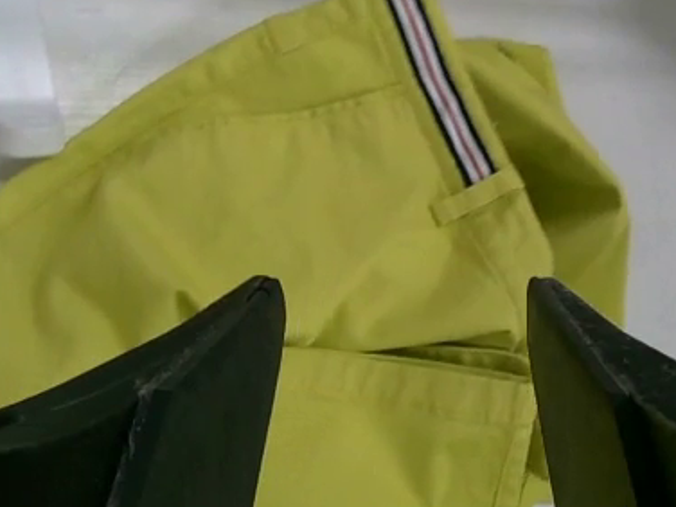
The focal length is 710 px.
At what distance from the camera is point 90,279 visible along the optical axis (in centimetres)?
31.4

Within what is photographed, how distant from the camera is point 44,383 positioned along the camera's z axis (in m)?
0.30

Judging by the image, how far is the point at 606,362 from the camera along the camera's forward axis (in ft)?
0.30

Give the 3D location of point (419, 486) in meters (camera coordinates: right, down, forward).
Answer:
(0.041, 0.114, 0.350)

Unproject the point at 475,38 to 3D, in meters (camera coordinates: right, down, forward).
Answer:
(0.099, -0.155, 0.492)

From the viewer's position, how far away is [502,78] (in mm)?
422

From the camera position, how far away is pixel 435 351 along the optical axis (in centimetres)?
36.1

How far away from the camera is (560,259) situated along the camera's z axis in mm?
447

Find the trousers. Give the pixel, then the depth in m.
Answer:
(301, 186), 0.353 m

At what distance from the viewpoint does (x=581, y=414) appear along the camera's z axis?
0.314ft

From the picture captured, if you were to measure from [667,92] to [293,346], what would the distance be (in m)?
0.46

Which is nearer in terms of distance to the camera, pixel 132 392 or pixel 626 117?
pixel 132 392

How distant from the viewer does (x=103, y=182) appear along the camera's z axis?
1.096ft

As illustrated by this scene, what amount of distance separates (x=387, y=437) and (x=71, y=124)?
0.711 feet

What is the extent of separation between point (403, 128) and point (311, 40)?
6.7 cm

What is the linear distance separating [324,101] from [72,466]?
0.33 metres

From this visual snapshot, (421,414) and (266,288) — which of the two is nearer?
(266,288)
